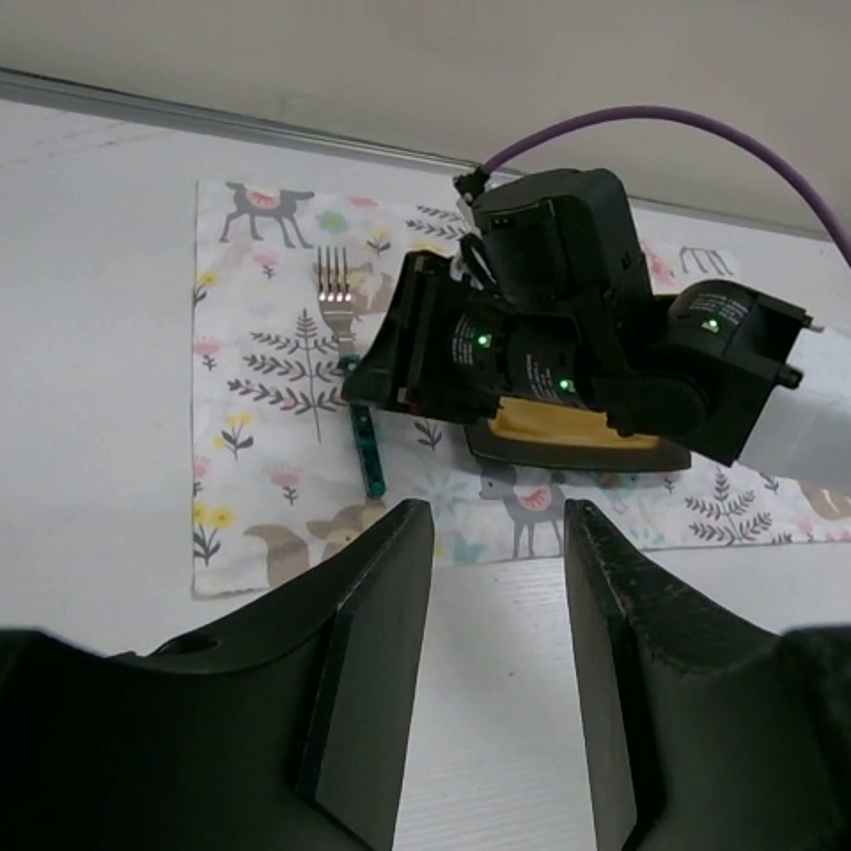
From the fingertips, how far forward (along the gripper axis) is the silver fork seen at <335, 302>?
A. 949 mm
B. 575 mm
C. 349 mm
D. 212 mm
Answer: C
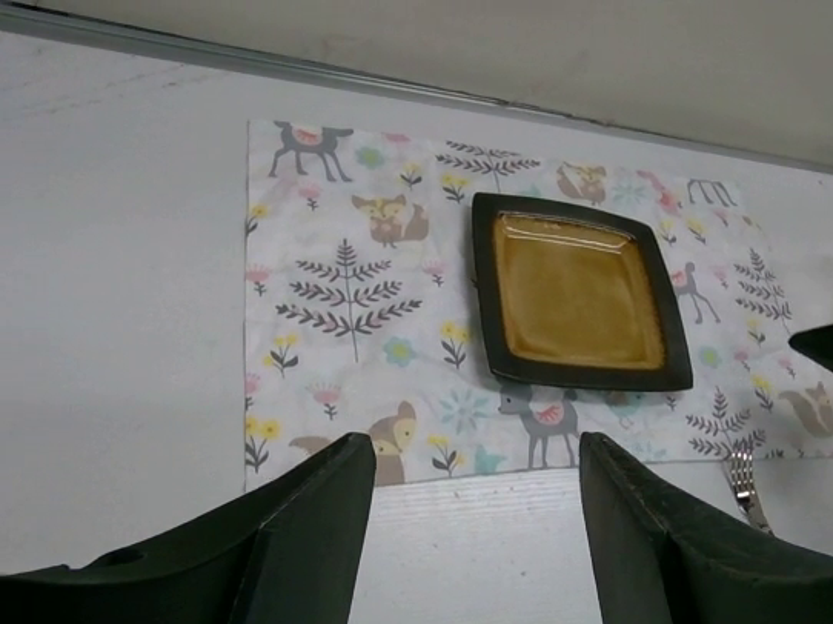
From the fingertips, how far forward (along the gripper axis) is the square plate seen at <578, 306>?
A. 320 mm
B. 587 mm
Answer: A
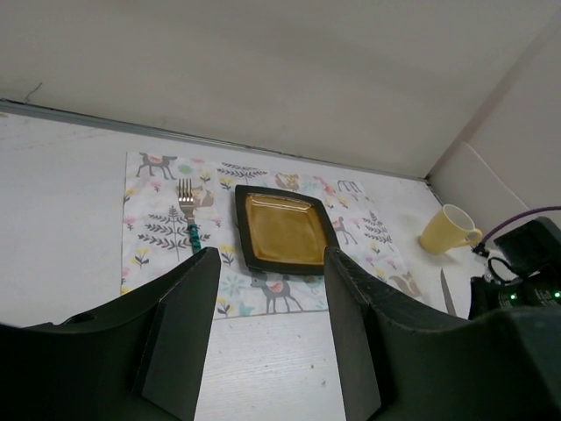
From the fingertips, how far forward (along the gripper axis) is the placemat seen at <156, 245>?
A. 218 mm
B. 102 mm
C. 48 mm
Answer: A
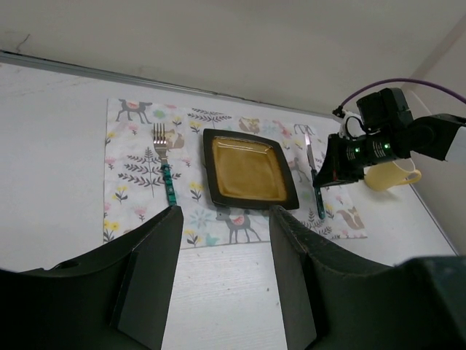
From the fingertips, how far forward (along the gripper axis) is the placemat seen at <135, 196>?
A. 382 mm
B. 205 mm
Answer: B
